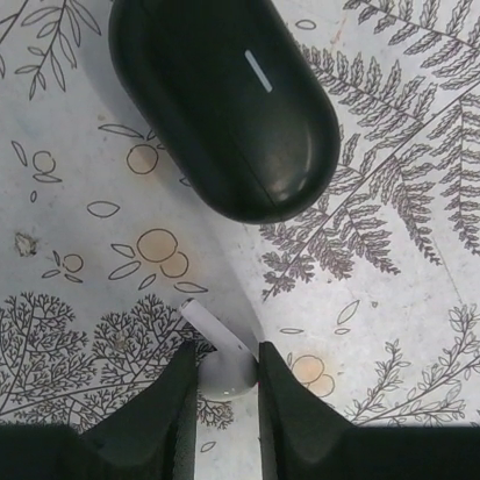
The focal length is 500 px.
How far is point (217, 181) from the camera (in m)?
0.12
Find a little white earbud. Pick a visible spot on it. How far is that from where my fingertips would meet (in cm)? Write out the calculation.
Where the fingertips would meet: at (232, 347), depth ~ 14.9 cm
Little white earbud: at (220, 356), depth ~ 14.6 cm
Ahead = object depth - fingertip depth = 14.6 - 14.9 = -0.3 cm
Right of the fingertips ~ -0.3 cm
Down from the fingertips ~ 0.2 cm
Total distance = sqrt(ahead**2 + right**2 + down**2) = sqrt((-0.3)**2 + (-0.3)**2 + 0.2**2) = 0.5 cm
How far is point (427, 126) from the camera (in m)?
0.14
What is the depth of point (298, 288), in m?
0.15
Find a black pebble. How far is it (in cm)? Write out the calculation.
Position in the image: (227, 105)
Edge pixels: (158, 135), (299, 52)
Size in the image = sqrt((299 - 158)**2 + (135 - 52)**2) = 164 px
Physical size ~ 3.8 cm
Distance from the camera = focal length * physical size / size in the image = 500 * 3.8 / 164 = 11.6 cm
